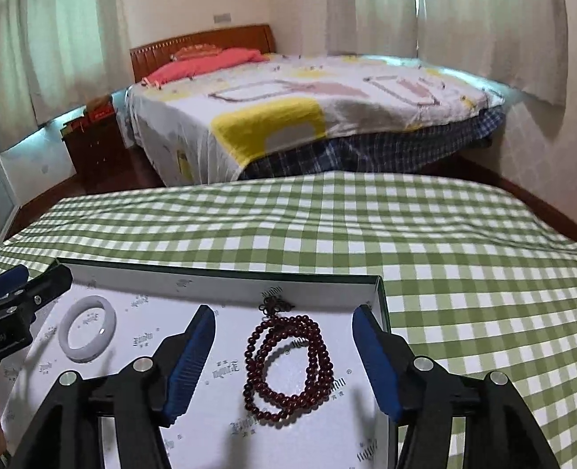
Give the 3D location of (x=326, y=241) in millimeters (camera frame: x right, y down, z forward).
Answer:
(35, 6, 250)

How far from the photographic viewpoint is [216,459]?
0.12 meters

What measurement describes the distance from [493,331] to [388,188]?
0.24 meters

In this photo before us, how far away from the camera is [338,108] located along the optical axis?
51.2 centimetres

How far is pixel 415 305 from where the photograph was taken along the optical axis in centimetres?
19.6

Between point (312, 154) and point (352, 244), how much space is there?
0.32 metres

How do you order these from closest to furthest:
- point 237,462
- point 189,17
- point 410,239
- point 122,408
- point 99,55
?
point 122,408 < point 237,462 < point 410,239 < point 99,55 < point 189,17

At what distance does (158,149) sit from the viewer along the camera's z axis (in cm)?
89.4

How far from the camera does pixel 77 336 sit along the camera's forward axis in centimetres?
18.6

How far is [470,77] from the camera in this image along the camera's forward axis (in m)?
1.02

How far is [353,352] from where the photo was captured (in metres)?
0.17

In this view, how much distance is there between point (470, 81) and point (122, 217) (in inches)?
63.37

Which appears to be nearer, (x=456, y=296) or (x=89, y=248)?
(x=456, y=296)

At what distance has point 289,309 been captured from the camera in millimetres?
198

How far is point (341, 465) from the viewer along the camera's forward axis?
112mm

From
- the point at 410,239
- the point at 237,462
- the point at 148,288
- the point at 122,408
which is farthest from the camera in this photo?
the point at 410,239

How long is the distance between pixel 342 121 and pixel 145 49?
7.221 ft

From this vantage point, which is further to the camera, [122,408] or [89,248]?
[89,248]

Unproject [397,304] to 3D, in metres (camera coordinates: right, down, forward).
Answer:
(0.086, 0.055, 0.200)

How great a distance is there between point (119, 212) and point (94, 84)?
2142mm

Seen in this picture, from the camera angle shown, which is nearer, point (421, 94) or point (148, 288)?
point (148, 288)

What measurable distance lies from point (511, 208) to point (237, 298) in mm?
402

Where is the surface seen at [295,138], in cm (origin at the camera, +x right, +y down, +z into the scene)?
(1.4, -17.9, 48.6)
